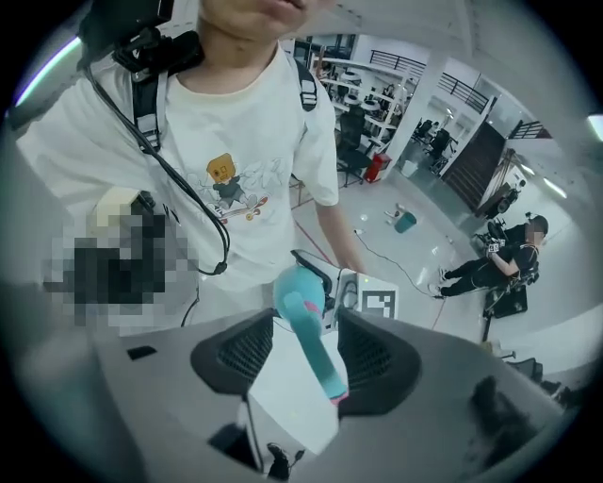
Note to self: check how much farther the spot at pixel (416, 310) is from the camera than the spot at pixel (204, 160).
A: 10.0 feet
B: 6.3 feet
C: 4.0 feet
C

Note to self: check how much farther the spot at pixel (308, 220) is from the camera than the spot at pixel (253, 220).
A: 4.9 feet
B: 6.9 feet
A

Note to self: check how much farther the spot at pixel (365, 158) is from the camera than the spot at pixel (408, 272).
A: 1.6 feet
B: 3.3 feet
A

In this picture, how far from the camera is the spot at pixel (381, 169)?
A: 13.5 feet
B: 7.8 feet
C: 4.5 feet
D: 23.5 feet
B

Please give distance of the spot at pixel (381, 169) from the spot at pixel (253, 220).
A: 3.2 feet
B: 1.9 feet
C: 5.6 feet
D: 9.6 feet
D

